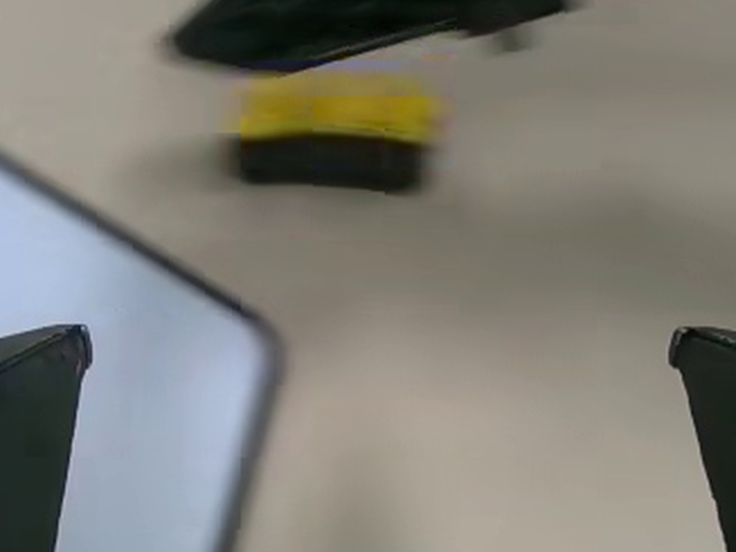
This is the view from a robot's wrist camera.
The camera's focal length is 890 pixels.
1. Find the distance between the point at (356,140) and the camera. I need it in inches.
The depth is 12.7 inches.
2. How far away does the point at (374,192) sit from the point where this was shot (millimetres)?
The point at (374,192) sits about 346 millimetres away.
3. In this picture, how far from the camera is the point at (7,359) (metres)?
Depth: 0.079 metres.
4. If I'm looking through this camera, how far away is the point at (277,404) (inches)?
That's 10.6 inches.
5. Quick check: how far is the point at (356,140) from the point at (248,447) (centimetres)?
Close to 12.4 centimetres.
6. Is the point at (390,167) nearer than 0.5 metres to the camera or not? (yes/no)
yes
